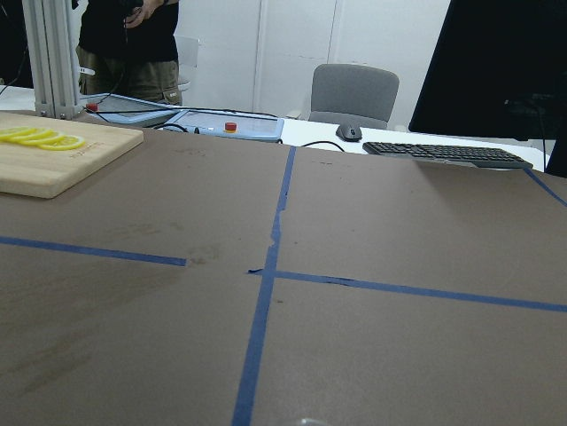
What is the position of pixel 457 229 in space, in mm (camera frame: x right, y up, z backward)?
(198, -20, -469)

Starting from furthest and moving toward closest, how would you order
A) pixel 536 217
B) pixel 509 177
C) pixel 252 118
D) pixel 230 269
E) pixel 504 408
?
1. pixel 252 118
2. pixel 509 177
3. pixel 536 217
4. pixel 230 269
5. pixel 504 408

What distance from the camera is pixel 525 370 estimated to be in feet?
0.900

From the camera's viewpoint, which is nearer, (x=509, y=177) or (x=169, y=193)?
(x=169, y=193)

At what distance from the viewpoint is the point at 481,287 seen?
363mm

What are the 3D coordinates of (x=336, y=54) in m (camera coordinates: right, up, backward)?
(0.307, 0.934, -2.439)

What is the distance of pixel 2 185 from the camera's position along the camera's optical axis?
0.424m

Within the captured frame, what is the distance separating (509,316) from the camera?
329 mm

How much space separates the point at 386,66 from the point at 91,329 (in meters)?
2.502

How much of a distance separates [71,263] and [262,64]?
2.342m

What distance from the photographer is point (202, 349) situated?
262 millimetres

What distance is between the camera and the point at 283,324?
0.291m

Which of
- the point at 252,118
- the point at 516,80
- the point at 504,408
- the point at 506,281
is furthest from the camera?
the point at 252,118

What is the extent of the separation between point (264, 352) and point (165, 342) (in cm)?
6.4

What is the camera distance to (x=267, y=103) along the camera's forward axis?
2.580 metres

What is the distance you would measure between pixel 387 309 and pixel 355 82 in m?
1.956

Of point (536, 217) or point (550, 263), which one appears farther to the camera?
point (536, 217)

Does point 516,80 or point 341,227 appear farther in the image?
point 516,80

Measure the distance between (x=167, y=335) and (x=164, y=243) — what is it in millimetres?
121

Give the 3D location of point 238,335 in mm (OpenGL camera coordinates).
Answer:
(-31, -84, -276)

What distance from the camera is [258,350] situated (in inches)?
10.48

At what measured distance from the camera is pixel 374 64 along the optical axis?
96.76 inches

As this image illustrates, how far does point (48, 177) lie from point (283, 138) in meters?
0.771
